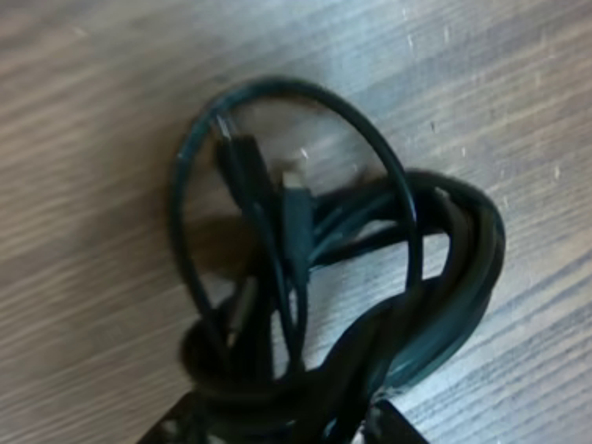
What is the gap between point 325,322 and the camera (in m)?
0.210

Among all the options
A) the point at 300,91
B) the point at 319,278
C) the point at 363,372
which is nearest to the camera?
the point at 363,372

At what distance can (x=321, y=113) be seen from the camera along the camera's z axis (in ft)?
0.614

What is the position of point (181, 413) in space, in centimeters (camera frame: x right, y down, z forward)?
(-1.9, 3.2, 8.3)

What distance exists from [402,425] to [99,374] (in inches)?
6.69

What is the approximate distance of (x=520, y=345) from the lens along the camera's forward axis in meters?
0.218

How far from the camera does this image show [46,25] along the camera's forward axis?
17.4 cm

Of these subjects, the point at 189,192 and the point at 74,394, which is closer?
the point at 189,192

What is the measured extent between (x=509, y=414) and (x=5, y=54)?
0.822ft

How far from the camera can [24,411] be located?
21.4 cm

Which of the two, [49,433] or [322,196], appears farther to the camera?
[49,433]

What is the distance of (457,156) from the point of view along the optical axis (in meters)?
0.194

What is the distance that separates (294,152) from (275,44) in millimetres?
38

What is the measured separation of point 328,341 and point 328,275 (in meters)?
0.030

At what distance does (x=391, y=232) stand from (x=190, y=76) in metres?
0.094

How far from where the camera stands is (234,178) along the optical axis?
0.186 m

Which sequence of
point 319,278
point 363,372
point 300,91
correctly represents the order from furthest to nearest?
1. point 319,278
2. point 300,91
3. point 363,372

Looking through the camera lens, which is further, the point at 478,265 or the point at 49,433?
the point at 49,433

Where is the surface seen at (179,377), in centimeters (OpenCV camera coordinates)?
(-4.9, 6.6, 21.4)

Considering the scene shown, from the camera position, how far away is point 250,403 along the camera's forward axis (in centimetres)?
12.4

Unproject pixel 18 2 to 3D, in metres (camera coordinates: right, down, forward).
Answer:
(-0.093, -0.074, 0.172)

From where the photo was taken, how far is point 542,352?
0.721 feet

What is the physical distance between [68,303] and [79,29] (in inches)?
4.07
